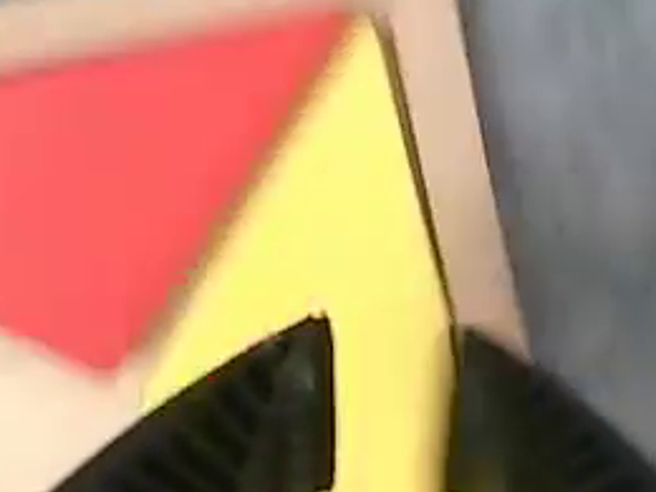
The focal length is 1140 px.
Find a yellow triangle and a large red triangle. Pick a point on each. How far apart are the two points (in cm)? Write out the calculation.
Yellow triangle: at (326, 238), depth: about 17.5 cm
Large red triangle: at (51, 198), depth: about 16.5 cm
Offset across the image: about 4.0 cm
Depth offset = 17.5 - 16.5 = 1.0 cm
Distance = sqrt(offset across the image^2 + depth offset^2) = sqrt(4.0^2 + 1.0^2) = 4.1 cm
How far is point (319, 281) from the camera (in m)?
0.18
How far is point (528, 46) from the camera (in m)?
0.18
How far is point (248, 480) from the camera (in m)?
0.10
